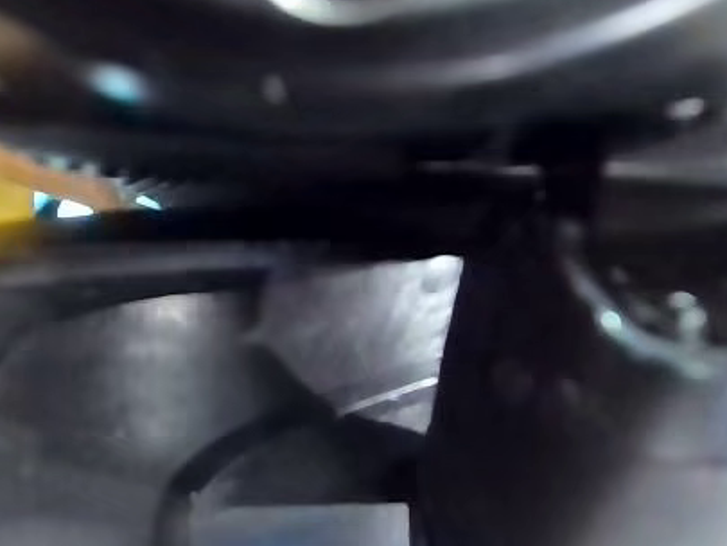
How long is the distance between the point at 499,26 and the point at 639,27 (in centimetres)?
1.2

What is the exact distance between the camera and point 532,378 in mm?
52

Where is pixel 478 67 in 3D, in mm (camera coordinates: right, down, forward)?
(10, -18, 50)

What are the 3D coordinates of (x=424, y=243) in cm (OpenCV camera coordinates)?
(0.8, -0.4, 7.1)

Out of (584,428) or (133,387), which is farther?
(133,387)

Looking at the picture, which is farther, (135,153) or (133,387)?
(133,387)

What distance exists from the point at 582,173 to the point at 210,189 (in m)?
0.040

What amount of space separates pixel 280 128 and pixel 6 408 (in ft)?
0.190

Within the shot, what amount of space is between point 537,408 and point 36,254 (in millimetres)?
59

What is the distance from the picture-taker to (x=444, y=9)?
1.97 inches

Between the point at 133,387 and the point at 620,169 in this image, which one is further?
the point at 133,387

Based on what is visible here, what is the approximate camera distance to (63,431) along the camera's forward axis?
7.5 centimetres

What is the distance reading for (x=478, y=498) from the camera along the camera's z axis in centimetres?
5.9

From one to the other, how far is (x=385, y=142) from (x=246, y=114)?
0.044ft

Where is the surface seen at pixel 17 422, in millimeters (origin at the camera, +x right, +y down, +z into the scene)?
(-50, 22, 73)

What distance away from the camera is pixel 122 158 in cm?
5.8

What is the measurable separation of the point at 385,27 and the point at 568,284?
0.090 ft

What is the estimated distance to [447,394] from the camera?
0.065m

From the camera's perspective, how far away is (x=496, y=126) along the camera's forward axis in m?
0.052

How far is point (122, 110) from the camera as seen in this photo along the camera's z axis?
49 millimetres

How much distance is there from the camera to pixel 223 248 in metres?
0.066
